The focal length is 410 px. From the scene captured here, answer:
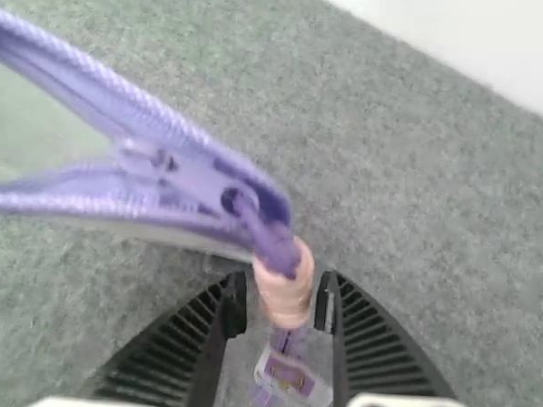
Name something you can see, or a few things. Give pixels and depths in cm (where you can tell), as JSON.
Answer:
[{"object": "slider", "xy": [235, 202], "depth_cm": 11.7}, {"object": "small clear tag", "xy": [290, 382]}]

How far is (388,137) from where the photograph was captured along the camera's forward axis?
339mm

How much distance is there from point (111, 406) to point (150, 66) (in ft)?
1.030

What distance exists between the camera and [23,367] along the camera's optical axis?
0.233m

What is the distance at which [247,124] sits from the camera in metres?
0.327

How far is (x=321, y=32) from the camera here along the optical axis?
0.385 m

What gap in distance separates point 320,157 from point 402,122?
8.5 cm

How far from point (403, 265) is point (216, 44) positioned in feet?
0.798

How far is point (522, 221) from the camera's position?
1.041 ft

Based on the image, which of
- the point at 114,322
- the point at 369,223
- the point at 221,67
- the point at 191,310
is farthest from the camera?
the point at 221,67

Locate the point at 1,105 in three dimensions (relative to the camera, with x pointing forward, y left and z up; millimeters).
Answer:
(307, 200, 72)

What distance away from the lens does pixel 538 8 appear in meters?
0.325

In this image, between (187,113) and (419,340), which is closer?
(419,340)

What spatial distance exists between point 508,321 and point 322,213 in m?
0.147

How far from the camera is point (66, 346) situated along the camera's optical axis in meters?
0.241

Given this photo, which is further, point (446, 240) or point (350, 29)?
point (350, 29)

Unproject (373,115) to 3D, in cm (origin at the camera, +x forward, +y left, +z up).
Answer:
(34.8, -8.7, 7.5)

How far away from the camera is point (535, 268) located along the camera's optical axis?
11.81 inches
